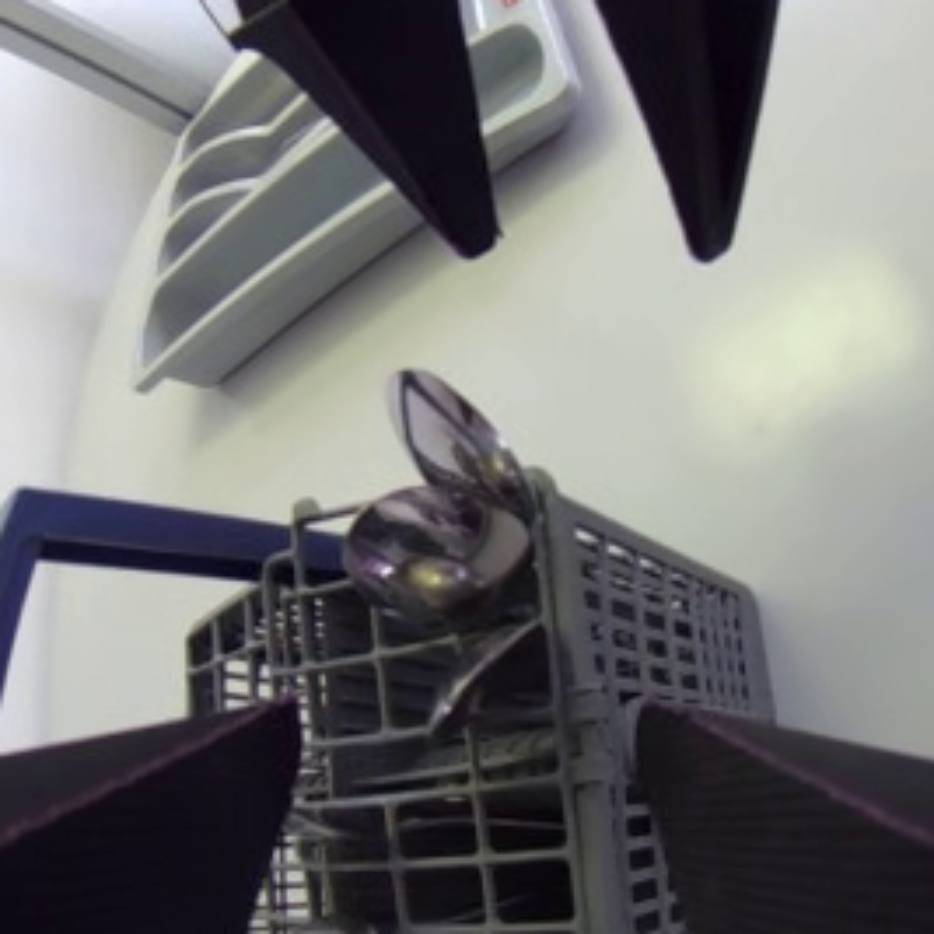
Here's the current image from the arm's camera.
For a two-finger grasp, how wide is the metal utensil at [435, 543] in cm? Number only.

3.2

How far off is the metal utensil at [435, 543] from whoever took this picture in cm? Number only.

15.1

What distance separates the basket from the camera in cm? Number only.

15.2

